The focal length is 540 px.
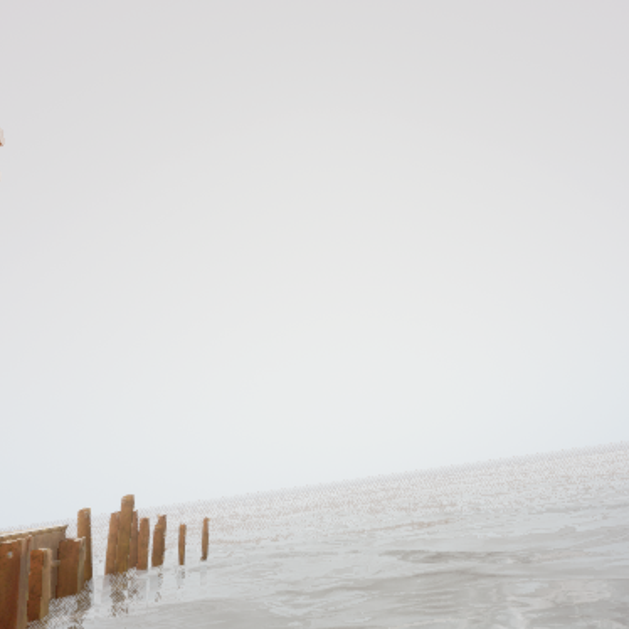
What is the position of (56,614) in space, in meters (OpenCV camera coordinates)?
(-5.09, 6.14, 11.98)

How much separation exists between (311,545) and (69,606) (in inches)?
543

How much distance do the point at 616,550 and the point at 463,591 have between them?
454 centimetres

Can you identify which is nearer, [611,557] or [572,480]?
[611,557]

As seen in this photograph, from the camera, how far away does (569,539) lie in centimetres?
1523

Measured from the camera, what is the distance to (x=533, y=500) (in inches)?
1161

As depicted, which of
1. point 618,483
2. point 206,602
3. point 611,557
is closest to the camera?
point 611,557

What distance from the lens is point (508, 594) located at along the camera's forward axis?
10238mm

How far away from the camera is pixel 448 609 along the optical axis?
9.95 m

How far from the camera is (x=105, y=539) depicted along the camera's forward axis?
60.2m

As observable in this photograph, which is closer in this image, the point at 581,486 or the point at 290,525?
the point at 581,486

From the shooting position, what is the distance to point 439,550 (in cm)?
1700

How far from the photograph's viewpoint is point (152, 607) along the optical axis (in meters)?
14.1

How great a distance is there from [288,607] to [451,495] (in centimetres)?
3747

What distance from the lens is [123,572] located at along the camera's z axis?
44.0ft

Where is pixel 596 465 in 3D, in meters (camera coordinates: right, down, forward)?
(37.16, 19.96, 65.80)

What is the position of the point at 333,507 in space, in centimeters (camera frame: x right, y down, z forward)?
(255, 2019, 5651)

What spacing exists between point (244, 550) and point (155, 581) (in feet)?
42.9

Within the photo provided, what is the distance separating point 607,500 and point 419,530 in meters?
9.17

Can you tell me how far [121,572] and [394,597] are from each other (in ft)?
20.9

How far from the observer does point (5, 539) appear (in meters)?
10.4

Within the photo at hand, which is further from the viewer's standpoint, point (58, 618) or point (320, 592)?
point (320, 592)

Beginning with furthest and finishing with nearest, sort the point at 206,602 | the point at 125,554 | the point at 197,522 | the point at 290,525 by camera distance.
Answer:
the point at 197,522 > the point at 290,525 > the point at 206,602 > the point at 125,554
